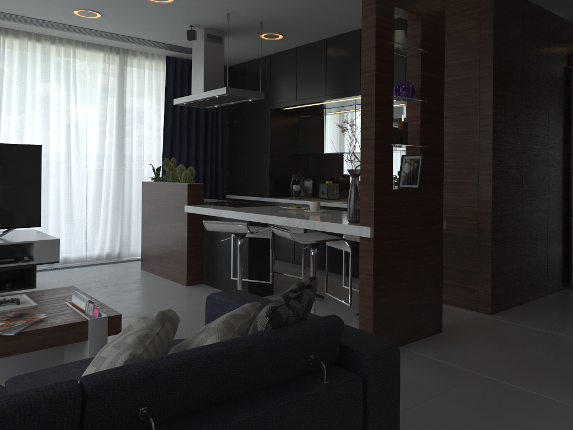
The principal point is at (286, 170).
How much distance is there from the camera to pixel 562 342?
318 centimetres

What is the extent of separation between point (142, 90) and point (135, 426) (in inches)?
213

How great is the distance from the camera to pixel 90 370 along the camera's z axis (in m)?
1.28

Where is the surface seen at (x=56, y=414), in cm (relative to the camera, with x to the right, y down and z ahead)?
(-49, 51, 104)

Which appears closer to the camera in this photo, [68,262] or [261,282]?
[261,282]

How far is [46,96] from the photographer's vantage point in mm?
5436

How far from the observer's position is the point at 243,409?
131 centimetres

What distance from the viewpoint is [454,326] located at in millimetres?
3503

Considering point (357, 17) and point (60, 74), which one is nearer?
point (357, 17)

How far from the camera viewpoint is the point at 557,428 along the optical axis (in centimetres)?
210

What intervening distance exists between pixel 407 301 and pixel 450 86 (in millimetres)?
1889

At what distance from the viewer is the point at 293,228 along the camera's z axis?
4.09 metres

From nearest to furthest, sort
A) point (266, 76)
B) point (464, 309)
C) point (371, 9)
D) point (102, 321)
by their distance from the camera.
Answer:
point (102, 321) < point (371, 9) < point (464, 309) < point (266, 76)

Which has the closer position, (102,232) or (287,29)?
(287,29)

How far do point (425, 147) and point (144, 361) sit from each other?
2466mm

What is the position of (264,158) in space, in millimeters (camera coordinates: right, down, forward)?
(-279, -153, 6238)

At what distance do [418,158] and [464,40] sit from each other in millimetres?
1384

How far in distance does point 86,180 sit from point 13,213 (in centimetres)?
168

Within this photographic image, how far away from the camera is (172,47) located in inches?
232

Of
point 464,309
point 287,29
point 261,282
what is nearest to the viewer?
point 464,309

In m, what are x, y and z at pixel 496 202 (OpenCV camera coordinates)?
(1.63, 0.24, 3.83)

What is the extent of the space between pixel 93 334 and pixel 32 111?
3746 millimetres

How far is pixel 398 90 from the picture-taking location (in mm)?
3099
